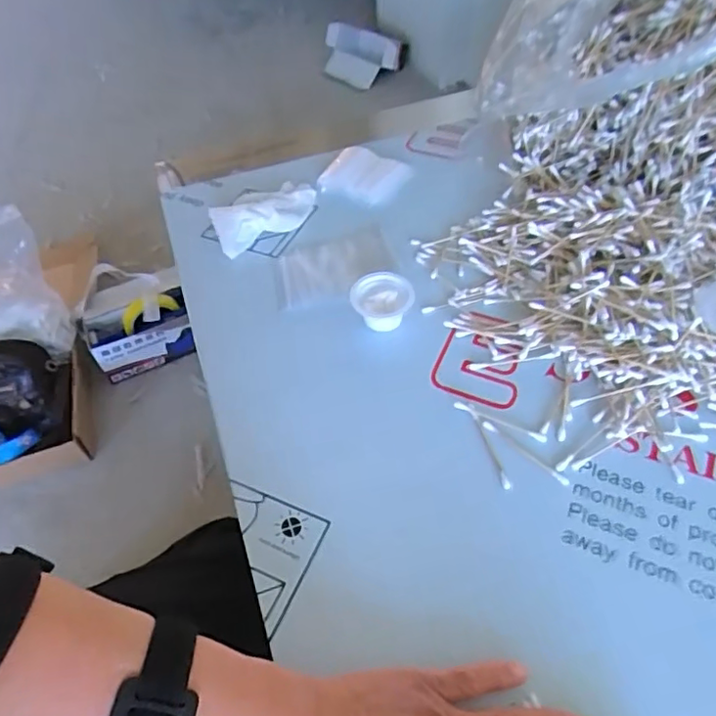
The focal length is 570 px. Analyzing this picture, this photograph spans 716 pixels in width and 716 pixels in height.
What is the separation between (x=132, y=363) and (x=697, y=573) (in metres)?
0.925

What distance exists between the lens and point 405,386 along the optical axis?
0.457m

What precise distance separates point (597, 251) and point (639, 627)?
0.309 metres

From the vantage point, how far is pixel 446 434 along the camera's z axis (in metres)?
0.430

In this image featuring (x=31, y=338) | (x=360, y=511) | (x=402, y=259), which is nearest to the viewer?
(x=360, y=511)

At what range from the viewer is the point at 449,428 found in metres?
0.434

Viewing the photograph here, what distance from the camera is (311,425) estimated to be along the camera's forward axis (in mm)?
444

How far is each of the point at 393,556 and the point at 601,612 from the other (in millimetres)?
133

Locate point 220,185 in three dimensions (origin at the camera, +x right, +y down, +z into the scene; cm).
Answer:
(-15.6, -19.6, 64.7)

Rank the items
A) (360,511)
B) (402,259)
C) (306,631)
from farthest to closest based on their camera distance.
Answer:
(402,259) > (360,511) > (306,631)

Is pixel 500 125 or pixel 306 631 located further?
pixel 500 125

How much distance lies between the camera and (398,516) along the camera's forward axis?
399mm

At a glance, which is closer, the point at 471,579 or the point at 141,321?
the point at 471,579

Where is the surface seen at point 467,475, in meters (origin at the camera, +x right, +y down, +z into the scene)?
(0.079, 0.085, 0.412)

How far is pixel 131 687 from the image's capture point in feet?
0.817

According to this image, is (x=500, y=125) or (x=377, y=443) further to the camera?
(x=500, y=125)

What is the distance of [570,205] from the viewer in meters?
0.522

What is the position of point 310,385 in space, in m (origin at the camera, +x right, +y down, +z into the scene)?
(-0.039, 0.023, 0.467)

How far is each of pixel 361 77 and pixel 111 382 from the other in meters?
1.195

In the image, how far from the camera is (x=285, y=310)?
52.3cm

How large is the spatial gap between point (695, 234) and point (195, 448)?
789mm

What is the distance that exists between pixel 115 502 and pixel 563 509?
29.12 inches

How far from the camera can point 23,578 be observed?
0.274 m
